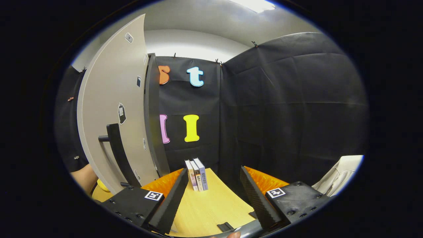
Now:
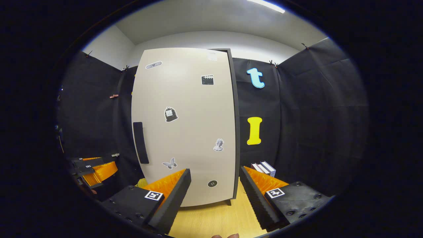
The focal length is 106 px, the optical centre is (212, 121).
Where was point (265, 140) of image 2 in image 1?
[204, 137]
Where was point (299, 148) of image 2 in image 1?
[238, 144]
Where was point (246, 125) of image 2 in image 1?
[182, 123]
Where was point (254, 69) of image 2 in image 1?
[195, 68]
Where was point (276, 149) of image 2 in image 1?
[217, 145]
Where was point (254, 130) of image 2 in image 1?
[191, 128]
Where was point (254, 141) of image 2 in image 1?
[192, 138]
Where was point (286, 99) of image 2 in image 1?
[225, 96]
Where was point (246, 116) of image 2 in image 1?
[181, 114]
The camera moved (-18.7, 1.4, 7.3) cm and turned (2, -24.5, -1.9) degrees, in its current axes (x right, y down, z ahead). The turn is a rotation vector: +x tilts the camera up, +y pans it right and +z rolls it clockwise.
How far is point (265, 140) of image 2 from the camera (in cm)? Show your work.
Match in image 1: (204, 137)
Lens distortion: too large to triangulate
Depth: about 106.4 cm
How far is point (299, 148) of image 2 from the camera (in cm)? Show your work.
Match in image 1: (238, 144)
Lens distortion: too large to triangulate
Depth: about 74.3 cm
